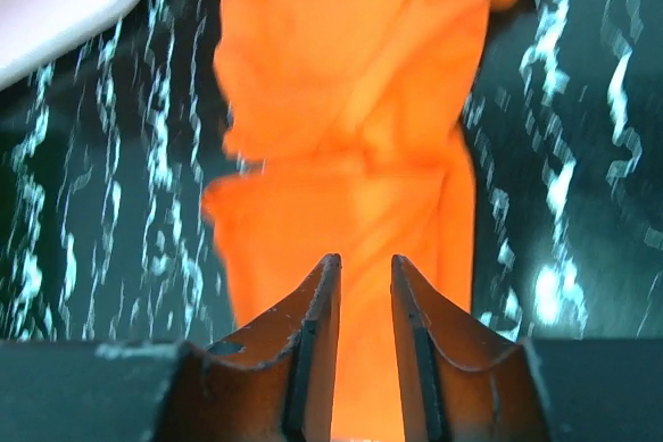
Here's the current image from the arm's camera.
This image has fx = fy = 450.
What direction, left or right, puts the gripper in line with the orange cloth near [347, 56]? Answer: Left
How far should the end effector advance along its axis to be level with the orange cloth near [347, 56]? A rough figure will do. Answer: 0.19 m
